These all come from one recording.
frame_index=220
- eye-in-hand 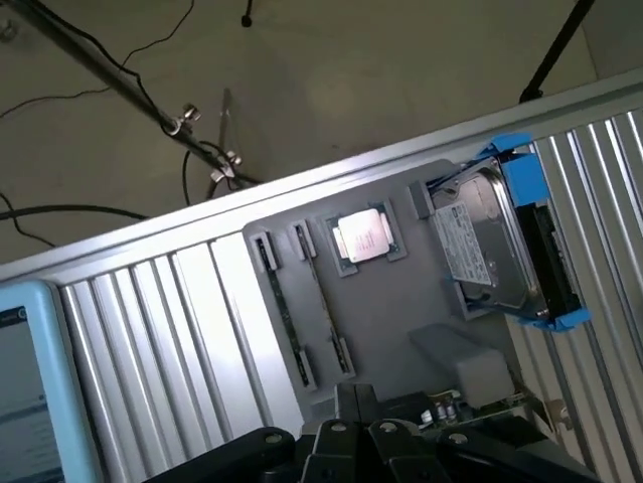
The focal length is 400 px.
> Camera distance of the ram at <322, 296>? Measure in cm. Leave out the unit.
36.0
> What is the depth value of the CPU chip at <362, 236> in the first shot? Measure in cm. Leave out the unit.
35.6
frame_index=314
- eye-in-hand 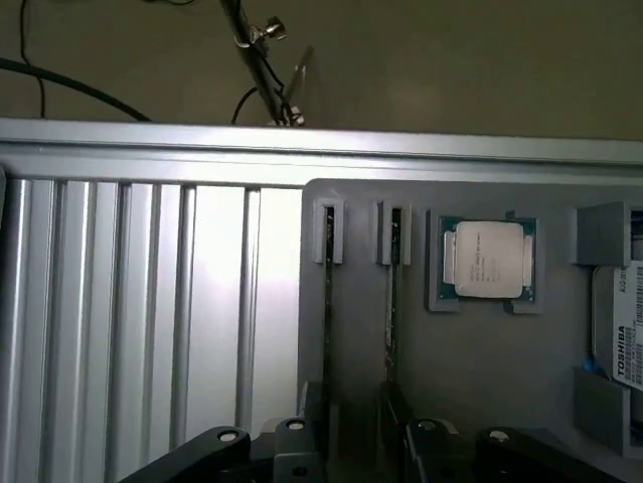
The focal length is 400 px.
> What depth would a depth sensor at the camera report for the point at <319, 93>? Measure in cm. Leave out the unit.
110.6
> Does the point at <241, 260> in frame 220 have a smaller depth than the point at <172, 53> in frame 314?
yes
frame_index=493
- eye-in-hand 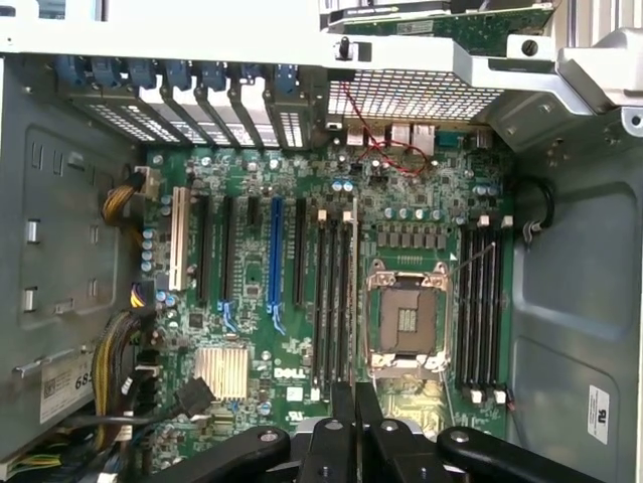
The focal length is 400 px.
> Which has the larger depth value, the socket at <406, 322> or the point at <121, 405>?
socket at <406, 322>
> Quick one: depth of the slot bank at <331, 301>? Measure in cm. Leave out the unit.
34.2
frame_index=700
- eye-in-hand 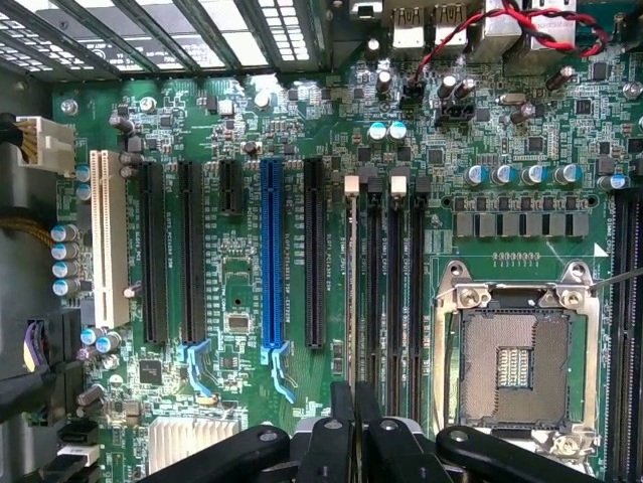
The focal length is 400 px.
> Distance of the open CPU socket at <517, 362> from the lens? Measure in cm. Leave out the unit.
18.8
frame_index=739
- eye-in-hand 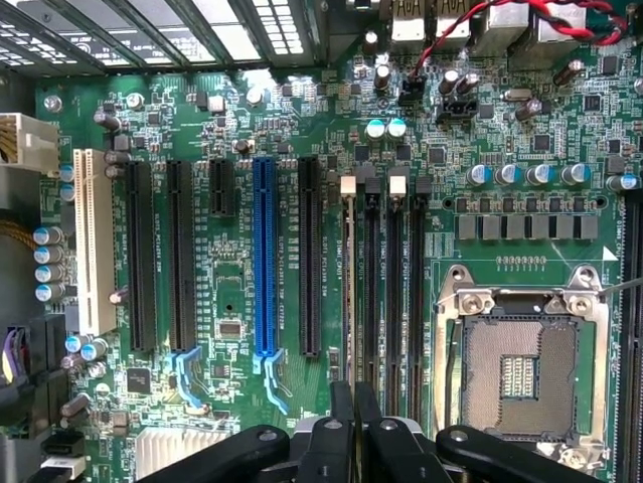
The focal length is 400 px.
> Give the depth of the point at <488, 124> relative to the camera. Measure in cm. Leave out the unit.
17.7
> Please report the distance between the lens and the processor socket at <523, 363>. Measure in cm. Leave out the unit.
17.9
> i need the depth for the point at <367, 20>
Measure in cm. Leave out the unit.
17.1
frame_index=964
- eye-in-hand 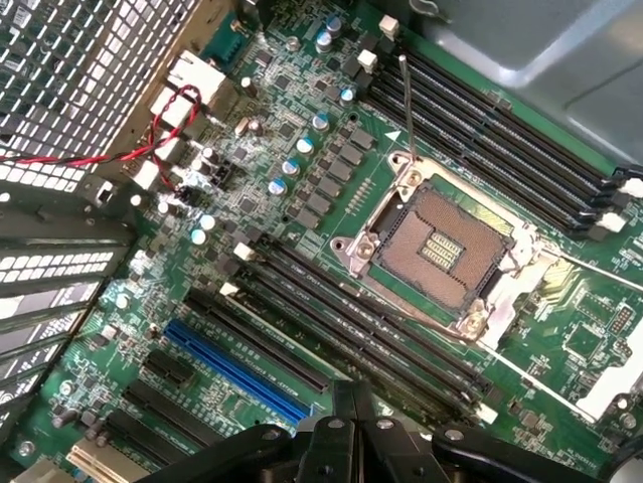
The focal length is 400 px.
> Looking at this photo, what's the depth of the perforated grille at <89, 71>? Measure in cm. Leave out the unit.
14.9
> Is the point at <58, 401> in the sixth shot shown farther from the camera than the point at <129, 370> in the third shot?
no
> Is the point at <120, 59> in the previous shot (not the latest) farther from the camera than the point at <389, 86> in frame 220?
no
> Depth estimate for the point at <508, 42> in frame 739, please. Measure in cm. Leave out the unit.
16.2
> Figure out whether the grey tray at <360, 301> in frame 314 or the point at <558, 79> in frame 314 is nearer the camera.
grey tray at <360, 301> in frame 314
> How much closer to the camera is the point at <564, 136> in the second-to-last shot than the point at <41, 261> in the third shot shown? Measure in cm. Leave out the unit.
5.3
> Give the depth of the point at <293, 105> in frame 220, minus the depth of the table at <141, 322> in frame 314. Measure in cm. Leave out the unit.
100.7
